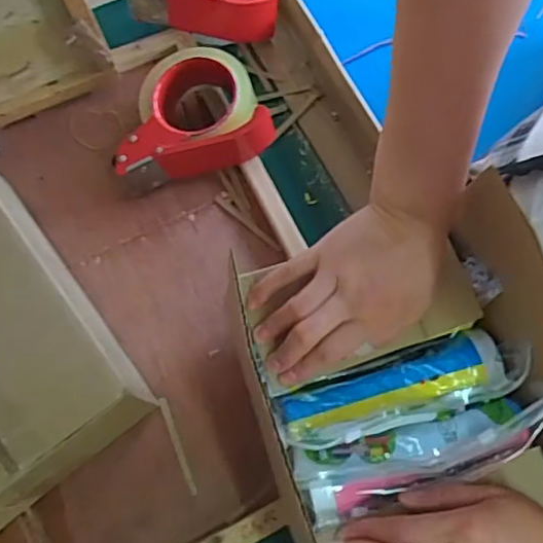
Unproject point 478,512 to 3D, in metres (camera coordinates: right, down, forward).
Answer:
(0.123, 0.143, 0.377)

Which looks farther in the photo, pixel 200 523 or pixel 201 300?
pixel 201 300

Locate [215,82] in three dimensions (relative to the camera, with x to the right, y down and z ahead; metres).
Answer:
(-0.055, -0.184, 0.593)

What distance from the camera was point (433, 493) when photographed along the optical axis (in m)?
0.40

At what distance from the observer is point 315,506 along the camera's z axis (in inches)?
16.39

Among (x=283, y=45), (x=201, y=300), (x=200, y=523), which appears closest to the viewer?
(x=200, y=523)

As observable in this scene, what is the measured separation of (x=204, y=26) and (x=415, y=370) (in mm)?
403

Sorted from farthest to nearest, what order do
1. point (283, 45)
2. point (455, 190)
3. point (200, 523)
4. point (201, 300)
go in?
point (283, 45)
point (201, 300)
point (200, 523)
point (455, 190)

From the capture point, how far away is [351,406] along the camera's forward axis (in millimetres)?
426

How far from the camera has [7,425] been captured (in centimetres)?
42.9

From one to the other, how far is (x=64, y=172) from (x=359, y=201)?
0.28 meters

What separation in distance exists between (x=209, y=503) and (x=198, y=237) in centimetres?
22.9

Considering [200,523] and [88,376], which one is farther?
[200,523]

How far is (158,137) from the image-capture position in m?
0.54

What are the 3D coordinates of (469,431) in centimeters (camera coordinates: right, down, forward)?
(13.5, 10.8, 42.7)

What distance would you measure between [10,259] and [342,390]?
0.26m

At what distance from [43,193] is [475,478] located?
0.44 m

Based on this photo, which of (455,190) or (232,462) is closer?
(455,190)

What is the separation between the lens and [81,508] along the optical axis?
1.707 feet

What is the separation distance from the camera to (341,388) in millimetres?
438

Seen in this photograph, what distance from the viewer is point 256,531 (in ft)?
1.64

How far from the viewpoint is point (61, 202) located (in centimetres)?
59.0

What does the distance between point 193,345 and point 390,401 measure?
20.0 cm
